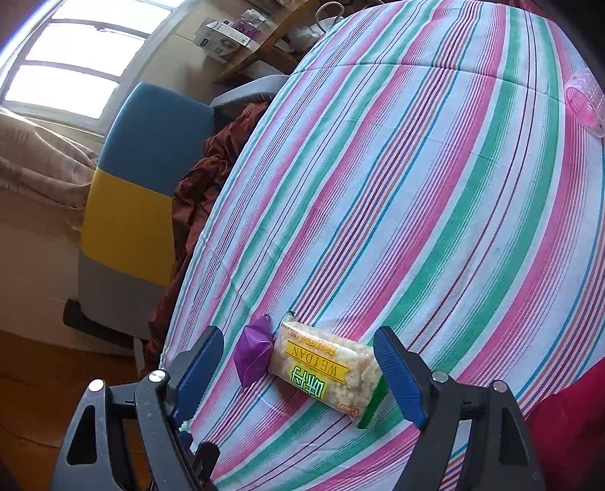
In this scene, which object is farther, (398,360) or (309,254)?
(309,254)

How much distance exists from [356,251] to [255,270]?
4.96 inches

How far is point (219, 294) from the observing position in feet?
0.98

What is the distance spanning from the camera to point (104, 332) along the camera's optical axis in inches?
33.68

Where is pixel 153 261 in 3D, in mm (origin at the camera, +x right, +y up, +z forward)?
(-613, -53, 820)

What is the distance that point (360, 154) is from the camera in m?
0.20

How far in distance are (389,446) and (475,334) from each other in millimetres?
92

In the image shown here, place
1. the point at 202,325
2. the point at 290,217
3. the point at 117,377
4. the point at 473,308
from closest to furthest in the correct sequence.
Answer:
the point at 473,308 → the point at 290,217 → the point at 202,325 → the point at 117,377

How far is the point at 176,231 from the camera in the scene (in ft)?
1.68

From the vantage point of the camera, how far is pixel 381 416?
11.8 cm

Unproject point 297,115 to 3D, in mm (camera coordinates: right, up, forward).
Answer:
(-6, 177, 281)

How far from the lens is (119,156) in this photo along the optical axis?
0.63m

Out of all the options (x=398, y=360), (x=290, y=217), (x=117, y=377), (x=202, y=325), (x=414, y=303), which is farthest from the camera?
(x=117, y=377)

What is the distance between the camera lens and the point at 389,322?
0.14m

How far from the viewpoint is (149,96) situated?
59.4cm

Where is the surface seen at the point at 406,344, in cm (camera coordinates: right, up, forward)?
(6.5, -6.1, 12.6)

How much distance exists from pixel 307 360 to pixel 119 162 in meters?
0.93

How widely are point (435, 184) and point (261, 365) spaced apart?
196 mm

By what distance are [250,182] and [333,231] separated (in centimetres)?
17.1

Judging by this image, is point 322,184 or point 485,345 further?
point 322,184

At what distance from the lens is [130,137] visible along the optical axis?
2.034ft

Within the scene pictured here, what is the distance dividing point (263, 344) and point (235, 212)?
20.3 cm
